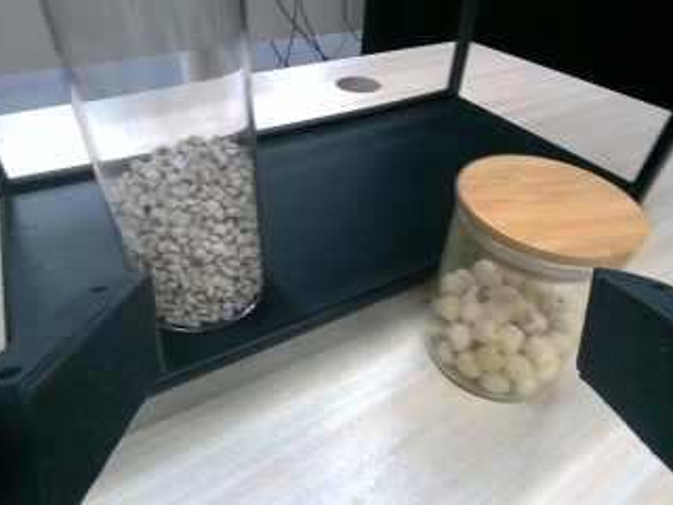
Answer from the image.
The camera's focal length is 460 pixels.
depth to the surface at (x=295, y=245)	29 cm
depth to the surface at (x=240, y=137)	19 cm
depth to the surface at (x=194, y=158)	18 cm
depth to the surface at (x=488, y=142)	42 cm
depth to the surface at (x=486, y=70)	61 cm
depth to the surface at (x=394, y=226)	31 cm
